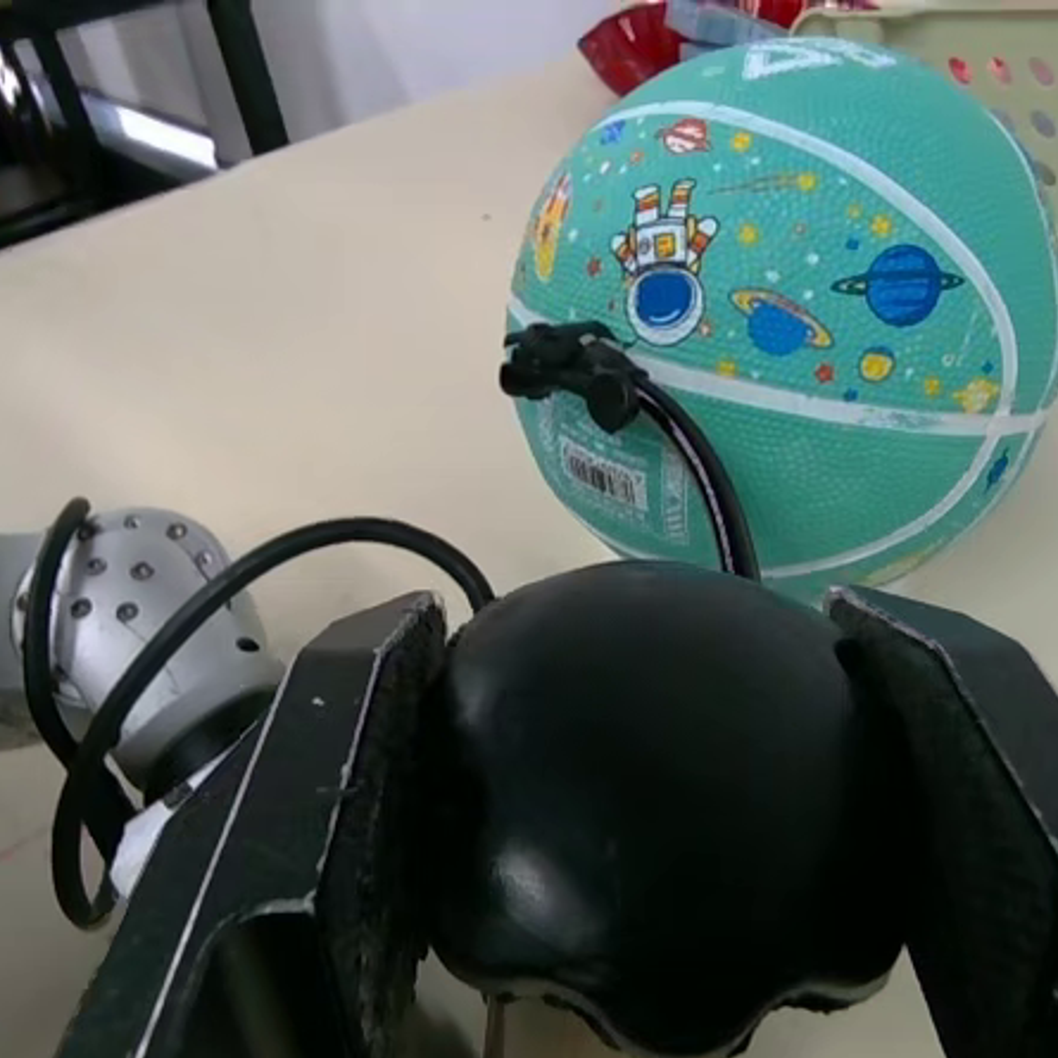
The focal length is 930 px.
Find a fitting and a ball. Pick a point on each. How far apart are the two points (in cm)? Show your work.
Fitting: at (559, 369), depth ≈ 20.9 cm
Ball: at (809, 310), depth ≈ 20.2 cm
Offset in the image plane ≈ 5.6 cm
Depth offset = 20.9 - 20.2 = 0.7 cm
Straight-line distance = √(offset in the image plane² + depth offset²) = √(5.6² + 0.7²) = 5.6 cm
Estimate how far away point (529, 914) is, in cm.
6.9
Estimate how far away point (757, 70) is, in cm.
21.6
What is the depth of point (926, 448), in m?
0.206
